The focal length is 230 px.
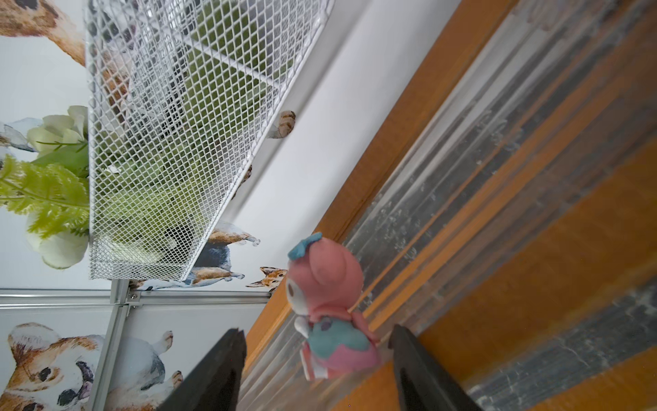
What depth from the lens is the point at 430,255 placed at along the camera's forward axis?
10.0 cm

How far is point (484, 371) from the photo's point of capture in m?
0.076

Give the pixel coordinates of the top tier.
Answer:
[532, 178]

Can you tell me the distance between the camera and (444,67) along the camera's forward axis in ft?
0.350

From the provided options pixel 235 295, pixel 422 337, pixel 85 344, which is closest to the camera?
pixel 422 337

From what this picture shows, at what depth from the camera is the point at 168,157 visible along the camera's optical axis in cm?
18.5

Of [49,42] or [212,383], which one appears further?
[49,42]

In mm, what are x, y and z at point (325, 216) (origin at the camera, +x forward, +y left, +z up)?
(155, -4, -5)

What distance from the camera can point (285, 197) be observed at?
0.460 metres

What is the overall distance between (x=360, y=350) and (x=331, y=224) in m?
0.077

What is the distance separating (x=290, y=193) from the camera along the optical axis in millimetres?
451

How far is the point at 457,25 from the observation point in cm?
10.5

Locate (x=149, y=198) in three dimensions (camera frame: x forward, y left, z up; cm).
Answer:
(21.1, 15.5, 0.8)

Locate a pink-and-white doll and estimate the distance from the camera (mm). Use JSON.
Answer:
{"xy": [330, 309], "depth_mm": 92}

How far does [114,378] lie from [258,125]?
687mm

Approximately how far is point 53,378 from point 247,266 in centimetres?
42.6

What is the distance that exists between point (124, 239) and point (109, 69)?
6.89 inches

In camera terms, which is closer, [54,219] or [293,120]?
[54,219]

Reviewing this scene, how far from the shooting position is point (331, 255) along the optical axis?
9.2 cm
